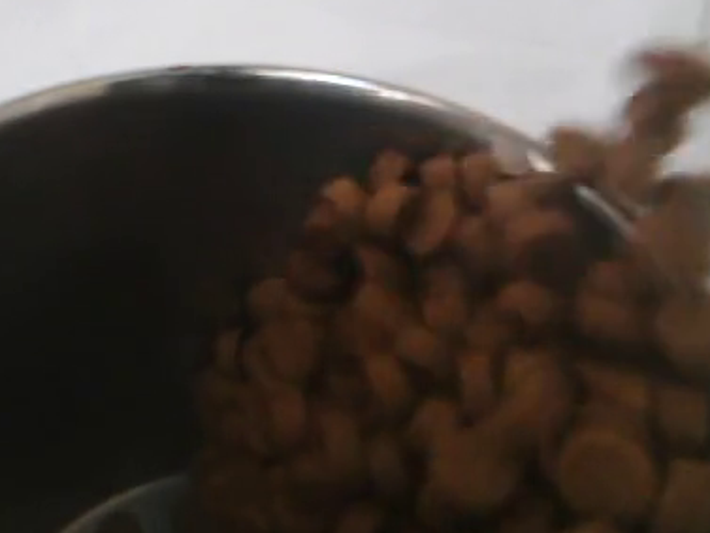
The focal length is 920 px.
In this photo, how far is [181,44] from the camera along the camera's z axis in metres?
0.279

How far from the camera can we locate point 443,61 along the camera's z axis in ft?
0.983

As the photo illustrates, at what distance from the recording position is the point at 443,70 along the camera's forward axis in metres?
0.300

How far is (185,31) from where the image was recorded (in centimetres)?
27.9

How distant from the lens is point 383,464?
0.289 ft

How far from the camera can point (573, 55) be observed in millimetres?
310

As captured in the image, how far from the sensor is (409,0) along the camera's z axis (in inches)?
11.61

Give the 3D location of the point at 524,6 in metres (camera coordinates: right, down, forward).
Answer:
(0.054, -0.084, 0.304)

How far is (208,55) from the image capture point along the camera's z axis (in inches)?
11.07

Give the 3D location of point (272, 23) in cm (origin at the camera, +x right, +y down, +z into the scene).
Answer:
(-2.6, -7.6, 28.5)

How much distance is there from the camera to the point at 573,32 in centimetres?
30.9

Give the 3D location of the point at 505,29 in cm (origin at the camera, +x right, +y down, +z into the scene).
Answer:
(4.8, -7.7, 30.3)
